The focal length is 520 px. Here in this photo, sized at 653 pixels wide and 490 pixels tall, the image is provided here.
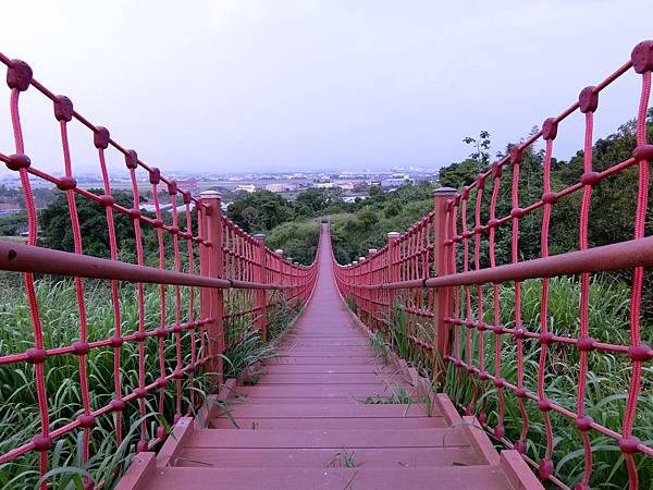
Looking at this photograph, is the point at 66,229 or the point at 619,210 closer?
the point at 66,229

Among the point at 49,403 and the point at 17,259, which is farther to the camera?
the point at 49,403

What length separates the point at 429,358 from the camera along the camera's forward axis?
2869mm

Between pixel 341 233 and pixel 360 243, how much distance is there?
5.87 m

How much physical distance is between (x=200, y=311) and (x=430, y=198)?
19.6 meters

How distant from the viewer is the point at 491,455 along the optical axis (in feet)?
5.71

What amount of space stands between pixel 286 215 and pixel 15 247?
46476mm

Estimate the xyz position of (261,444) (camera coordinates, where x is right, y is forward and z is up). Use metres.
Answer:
(-0.24, 1.94, -0.74)

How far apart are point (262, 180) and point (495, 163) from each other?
44.8 metres

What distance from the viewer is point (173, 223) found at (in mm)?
2338

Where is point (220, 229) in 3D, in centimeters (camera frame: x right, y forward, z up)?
(-61, 302, 9)

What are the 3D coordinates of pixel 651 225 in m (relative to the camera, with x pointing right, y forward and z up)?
(3.10, 5.00, 0.18)

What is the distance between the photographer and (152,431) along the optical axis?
2043 mm

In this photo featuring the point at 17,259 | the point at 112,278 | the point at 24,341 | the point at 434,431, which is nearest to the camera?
the point at 17,259

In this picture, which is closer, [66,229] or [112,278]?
[112,278]

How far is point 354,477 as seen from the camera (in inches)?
61.9

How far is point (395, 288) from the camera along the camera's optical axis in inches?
149

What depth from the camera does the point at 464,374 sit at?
2.36 m

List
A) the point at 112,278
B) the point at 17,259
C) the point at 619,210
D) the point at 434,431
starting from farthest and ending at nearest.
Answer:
the point at 619,210
the point at 434,431
the point at 112,278
the point at 17,259

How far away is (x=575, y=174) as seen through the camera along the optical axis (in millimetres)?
9156

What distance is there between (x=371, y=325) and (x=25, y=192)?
4.90 m

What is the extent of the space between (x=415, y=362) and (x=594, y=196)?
5.53 meters

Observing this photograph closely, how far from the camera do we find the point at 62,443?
146cm
